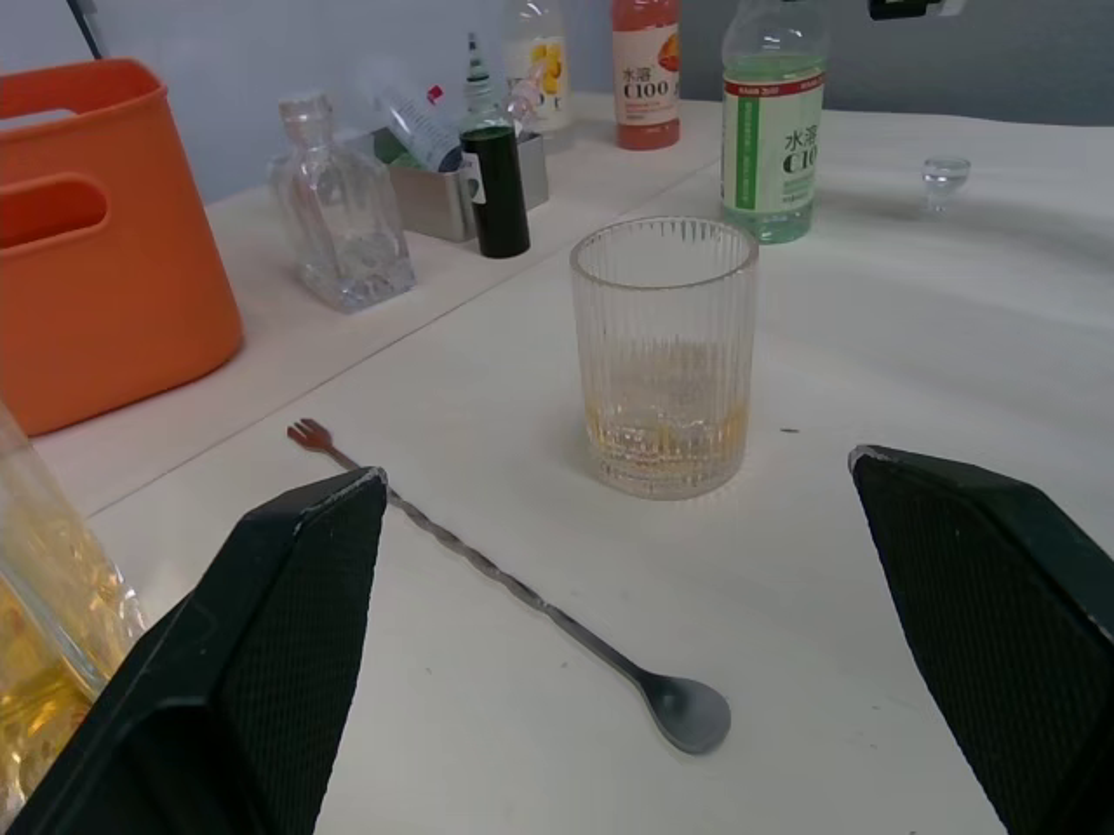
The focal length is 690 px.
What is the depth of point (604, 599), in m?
0.239
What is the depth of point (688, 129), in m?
0.699
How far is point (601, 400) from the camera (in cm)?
26.4
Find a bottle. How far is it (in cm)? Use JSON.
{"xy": [775, 44], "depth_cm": 39.0}
